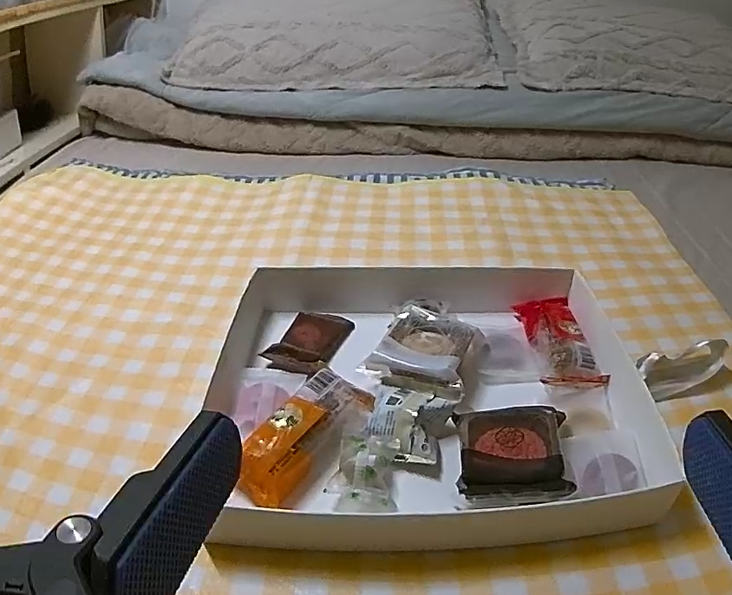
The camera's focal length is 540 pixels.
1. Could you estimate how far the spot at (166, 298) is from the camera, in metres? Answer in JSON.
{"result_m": 0.540}
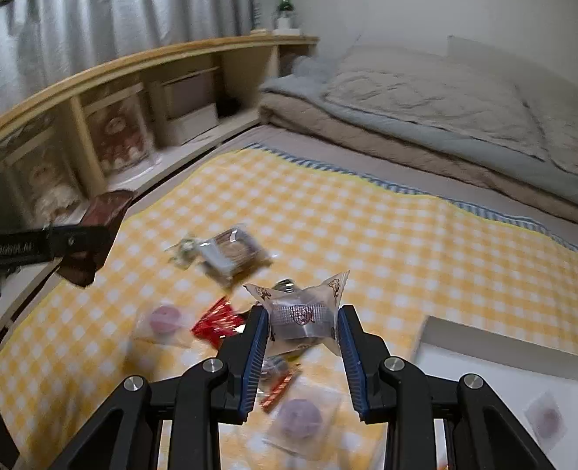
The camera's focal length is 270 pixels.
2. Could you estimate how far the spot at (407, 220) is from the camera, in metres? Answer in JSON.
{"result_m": 0.436}
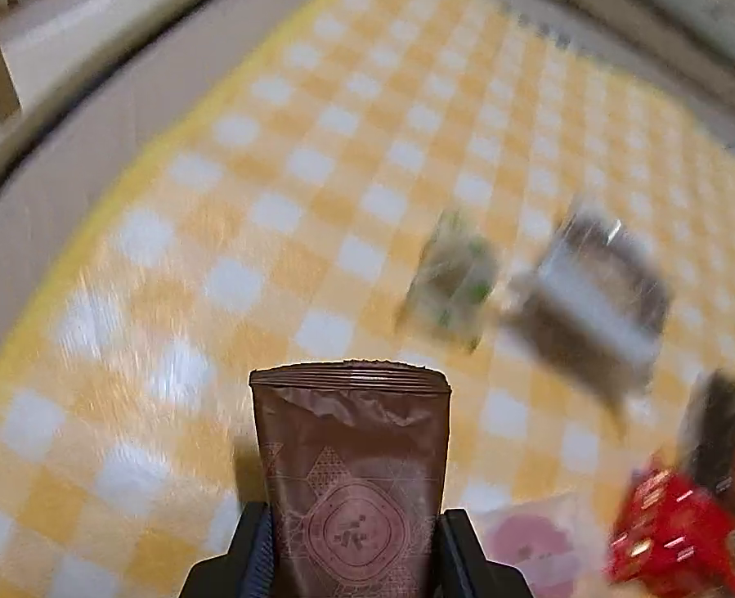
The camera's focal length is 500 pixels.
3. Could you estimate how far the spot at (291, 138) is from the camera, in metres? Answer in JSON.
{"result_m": 0.238}
